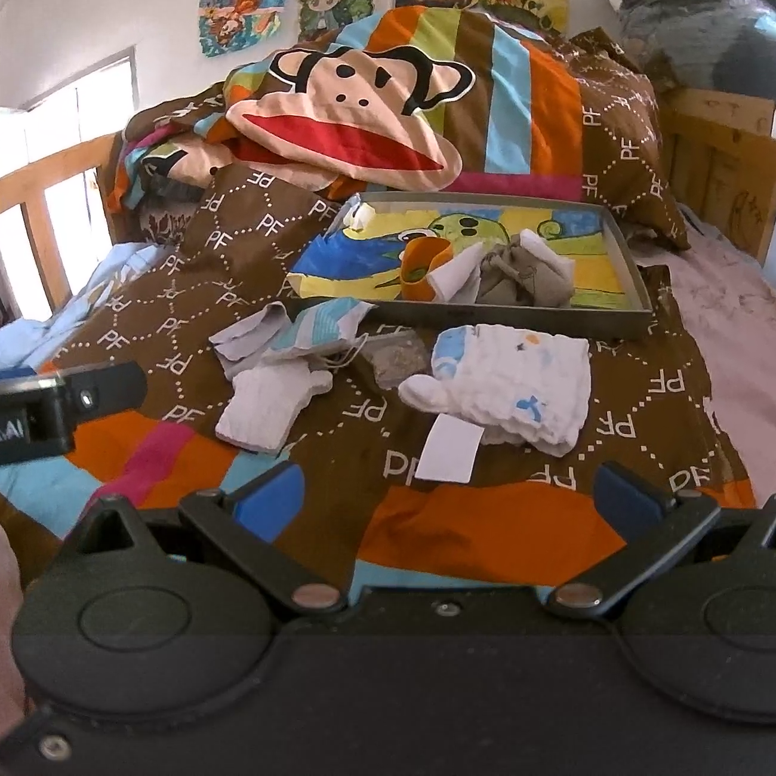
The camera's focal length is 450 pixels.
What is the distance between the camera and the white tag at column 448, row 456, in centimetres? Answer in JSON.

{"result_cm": 28.2}

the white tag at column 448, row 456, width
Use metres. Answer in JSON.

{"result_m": 0.033}

